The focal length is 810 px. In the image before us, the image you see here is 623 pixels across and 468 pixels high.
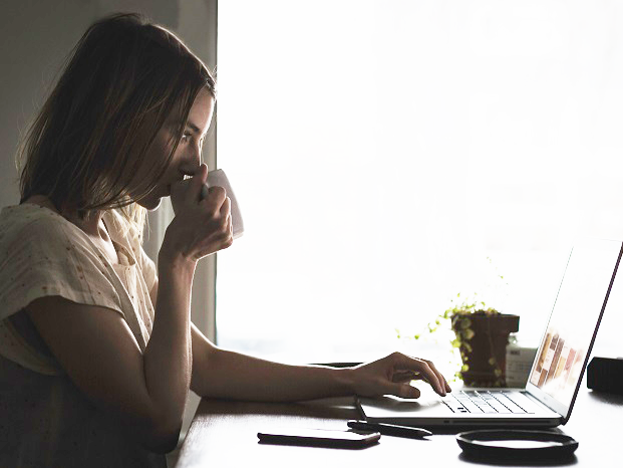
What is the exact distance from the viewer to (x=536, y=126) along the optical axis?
232 cm

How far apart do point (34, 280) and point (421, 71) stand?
4.76 ft

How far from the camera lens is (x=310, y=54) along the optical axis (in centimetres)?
227

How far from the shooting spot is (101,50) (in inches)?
50.2

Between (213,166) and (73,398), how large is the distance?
3.70ft

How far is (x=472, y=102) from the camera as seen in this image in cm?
229

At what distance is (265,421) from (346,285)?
3.72 feet

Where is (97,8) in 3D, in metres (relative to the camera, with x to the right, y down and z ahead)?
(-0.56, -0.59, 2.11)

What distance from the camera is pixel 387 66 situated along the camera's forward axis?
2260 mm

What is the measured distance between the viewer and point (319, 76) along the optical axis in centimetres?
227

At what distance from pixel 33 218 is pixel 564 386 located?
32.1 inches

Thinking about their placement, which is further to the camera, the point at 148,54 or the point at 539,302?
the point at 539,302

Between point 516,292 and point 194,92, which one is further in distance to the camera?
point 516,292

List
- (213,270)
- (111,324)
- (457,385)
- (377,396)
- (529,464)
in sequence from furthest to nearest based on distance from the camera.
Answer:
1. (213,270)
2. (457,385)
3. (377,396)
4. (111,324)
5. (529,464)

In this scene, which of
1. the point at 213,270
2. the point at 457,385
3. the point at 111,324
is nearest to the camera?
the point at 111,324

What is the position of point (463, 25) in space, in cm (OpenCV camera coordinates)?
(43, -59, 228)

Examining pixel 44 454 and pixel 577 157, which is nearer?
pixel 44 454

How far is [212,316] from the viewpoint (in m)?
2.23

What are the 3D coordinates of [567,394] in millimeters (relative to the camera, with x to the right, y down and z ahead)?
(371, 232, 1168)

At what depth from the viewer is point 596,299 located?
120 centimetres

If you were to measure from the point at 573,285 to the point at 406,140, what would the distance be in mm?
965

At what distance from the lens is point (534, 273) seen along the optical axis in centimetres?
234

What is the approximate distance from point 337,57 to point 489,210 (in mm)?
610
